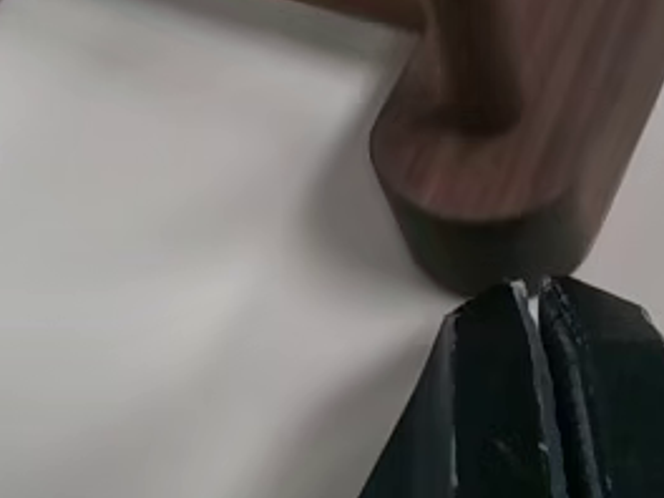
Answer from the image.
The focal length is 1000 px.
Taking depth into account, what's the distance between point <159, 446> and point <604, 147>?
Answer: 6.4 centimeters
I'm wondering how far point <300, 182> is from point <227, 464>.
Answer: 3.9 centimeters
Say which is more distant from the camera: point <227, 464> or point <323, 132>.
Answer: Point <323, 132>
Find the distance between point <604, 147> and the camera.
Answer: 11.5 centimeters
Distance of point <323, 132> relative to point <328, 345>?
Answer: 3.2 centimeters
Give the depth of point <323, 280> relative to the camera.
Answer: 12.8 centimeters
